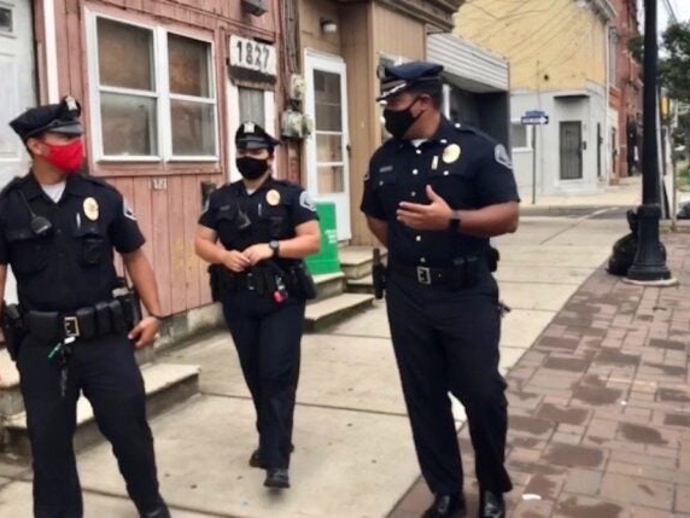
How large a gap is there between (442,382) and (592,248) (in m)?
10.5

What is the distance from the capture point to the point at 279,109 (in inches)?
345

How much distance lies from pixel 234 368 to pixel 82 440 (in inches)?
72.7

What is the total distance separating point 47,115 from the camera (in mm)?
3153

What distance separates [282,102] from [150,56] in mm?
2210

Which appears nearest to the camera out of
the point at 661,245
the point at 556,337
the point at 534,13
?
the point at 556,337

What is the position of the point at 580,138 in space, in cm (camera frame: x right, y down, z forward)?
(810, -414, 2897)

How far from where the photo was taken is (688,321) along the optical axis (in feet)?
26.0

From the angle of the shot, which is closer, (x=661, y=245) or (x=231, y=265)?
(x=231, y=265)

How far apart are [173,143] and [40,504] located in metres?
4.21

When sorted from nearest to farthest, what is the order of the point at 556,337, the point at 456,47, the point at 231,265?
the point at 231,265 → the point at 556,337 → the point at 456,47

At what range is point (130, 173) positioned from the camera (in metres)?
6.45

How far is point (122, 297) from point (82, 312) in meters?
0.19

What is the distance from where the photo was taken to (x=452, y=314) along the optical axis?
11.4ft

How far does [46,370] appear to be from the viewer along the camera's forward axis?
318 centimetres

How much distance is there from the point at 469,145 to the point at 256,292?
1.26 m

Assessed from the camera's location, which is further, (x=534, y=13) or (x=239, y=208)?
(x=534, y=13)

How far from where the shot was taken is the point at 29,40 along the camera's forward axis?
5.62 m

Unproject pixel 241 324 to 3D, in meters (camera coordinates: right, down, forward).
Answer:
(-0.51, 0.32, 4.11)

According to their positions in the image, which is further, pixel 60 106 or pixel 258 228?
pixel 258 228

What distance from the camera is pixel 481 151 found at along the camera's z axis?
11.3 feet

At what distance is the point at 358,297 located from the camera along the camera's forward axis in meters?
8.66

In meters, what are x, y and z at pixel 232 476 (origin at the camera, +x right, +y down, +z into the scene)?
(-0.57, 1.11, 4.28)
